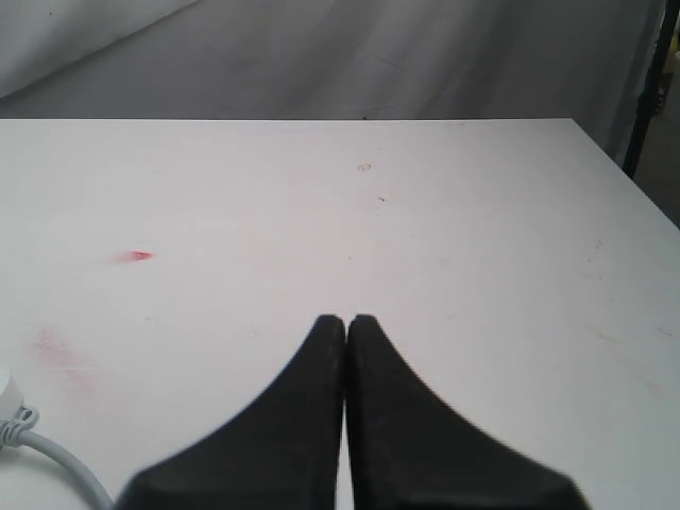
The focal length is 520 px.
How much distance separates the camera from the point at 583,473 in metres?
0.283

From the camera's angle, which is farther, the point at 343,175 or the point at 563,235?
the point at 343,175

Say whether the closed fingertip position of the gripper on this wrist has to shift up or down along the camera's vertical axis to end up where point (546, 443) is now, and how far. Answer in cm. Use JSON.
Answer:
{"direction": "down", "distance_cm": 8.5}

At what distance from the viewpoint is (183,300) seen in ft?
1.280

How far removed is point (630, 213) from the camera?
1.644ft

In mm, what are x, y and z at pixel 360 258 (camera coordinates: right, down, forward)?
(18, 21, 435)

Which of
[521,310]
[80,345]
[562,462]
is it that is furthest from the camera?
[521,310]

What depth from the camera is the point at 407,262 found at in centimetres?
43.2

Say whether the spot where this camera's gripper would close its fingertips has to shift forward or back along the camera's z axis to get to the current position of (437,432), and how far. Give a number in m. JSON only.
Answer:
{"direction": "back", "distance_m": 0.051}

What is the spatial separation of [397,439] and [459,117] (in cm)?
96.5

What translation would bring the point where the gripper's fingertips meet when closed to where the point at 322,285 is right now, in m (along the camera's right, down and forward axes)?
(-0.015, 0.007, 0.286)

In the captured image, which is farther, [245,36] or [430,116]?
[430,116]

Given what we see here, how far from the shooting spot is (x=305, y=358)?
0.306 ft

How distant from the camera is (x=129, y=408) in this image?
312 mm

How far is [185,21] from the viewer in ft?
2.776

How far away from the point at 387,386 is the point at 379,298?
31.4 cm

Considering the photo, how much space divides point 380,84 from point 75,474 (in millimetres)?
792

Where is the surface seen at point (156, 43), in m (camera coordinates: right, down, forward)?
(-0.297, -0.310, 0.860)

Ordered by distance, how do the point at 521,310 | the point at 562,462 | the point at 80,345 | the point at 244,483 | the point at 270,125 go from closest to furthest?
the point at 244,483
the point at 562,462
the point at 80,345
the point at 521,310
the point at 270,125

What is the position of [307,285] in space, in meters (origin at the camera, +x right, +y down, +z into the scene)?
(-0.025, 0.041, 0.406)

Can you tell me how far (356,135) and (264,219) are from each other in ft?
0.691

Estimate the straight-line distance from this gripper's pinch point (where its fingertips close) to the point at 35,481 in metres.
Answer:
0.241

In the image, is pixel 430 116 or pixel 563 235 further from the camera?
pixel 430 116

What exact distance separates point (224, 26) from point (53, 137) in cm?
35.8

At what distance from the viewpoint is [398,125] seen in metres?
0.663

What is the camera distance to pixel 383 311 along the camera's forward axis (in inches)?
15.09

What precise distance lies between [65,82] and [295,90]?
38.3cm
